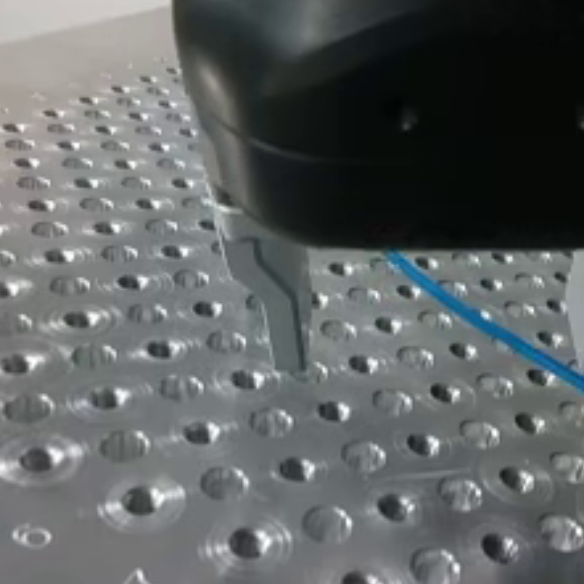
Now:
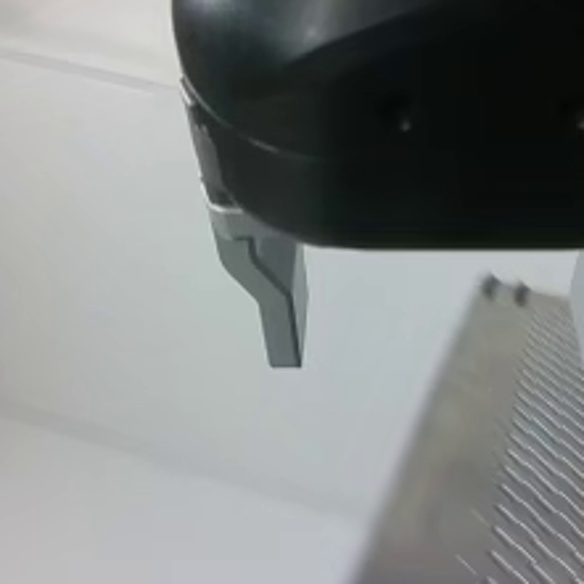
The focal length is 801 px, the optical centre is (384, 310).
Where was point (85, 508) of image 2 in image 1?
hidden
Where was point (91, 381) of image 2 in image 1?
hidden
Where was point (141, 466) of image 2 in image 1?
hidden
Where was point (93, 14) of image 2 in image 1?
out of view
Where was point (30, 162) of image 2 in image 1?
out of view
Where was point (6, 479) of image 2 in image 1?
out of view
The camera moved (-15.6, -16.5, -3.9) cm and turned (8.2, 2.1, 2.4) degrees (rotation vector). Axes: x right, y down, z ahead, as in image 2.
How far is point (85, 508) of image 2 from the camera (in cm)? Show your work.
Same point in image 1: hidden, so can't triangulate
Estimated depth ≈ 138.6 cm
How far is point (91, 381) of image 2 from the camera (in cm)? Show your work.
Same point in image 1: hidden, so can't triangulate
Estimated depth ≈ 153.2 cm
